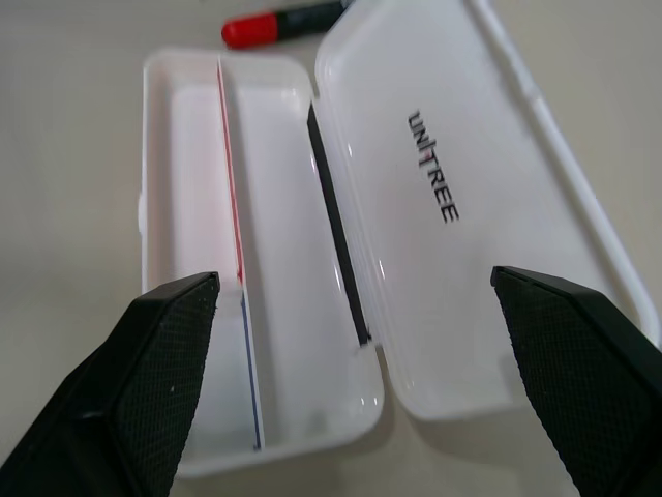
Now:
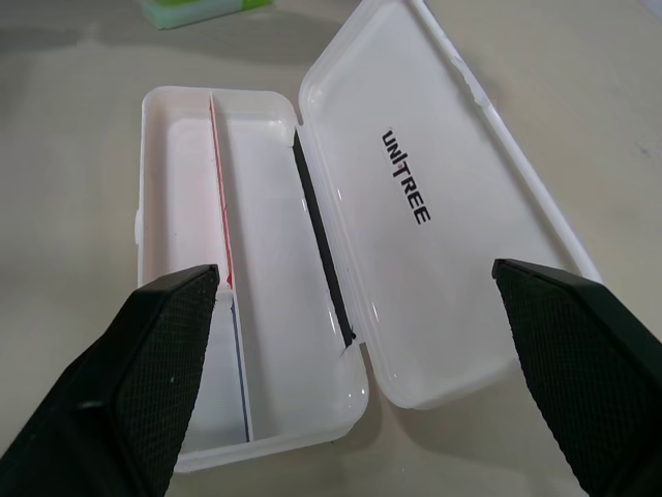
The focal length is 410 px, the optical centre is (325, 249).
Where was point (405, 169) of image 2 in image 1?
[433, 158]
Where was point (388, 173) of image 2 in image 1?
[413, 162]
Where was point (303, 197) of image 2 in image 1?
[318, 180]
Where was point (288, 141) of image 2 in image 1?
[302, 114]
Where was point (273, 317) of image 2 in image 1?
[285, 312]
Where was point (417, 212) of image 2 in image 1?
[444, 209]
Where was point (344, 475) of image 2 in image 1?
[356, 480]
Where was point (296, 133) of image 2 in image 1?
[311, 107]
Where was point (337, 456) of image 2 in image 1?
[349, 460]
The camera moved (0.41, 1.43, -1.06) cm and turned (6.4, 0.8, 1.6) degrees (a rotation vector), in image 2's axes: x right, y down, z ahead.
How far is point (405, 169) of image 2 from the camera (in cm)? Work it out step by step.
Match in image 1: (433, 158)
Lens distortion: small
Without the rotation = (433, 158) rotated by (-6.4, -0.8, -1.6) degrees = (423, 202)
Parallax in y = 202 - 169 = 33 px
Pixels from centre = 202 - 249 = -47 px
Depth = (focal length * move down - pixels from centre * move ahead) / parallax = (410 * 1.43 - (-47) * (-1.06)) / 33 = (586.3 - 49.82) / 33 = 536.48 / 33 = 16.3 cm
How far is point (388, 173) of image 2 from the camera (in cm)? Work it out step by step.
Match in image 1: (413, 162)
Lens distortion: small
Without the rotation = (413, 162) rotated by (-6.4, -0.8, -1.6) degrees = (404, 207)
Parallax in y = 207 - 173 = 34 px
Pixels from centre = 207 - 249 = -42 px
Depth = (focal length * move down - pixels from centre * move ahead) / parallax = (410 * 1.43 - (-42) * (-1.06)) / 34 = (586.3 - 44.52) / 34 = 541.78 / 34 = 15.9 cm
